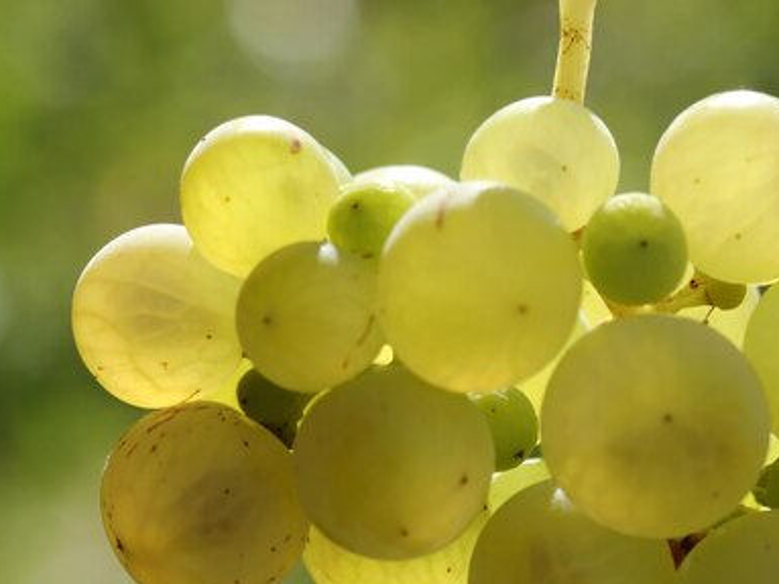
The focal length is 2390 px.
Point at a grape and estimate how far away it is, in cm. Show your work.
Pixel: (653, 426)
Opposite edges: (550, 379), (759, 473)
Size in pixels = sqrt((759 - 550)^2 + (473 - 379)^2) = 229 px
Physical size ≈ 1.5 cm
Depth = focal length * physical size / size in pixels = 2390 * 1.5 / 229 = 15.7 cm
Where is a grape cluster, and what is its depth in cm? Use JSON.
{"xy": [554, 410], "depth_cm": 15.9}
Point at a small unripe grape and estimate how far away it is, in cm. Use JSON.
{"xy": [635, 249], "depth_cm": 16.2}
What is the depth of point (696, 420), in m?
0.156
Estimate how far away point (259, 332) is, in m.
0.166
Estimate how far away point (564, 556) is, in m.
0.165
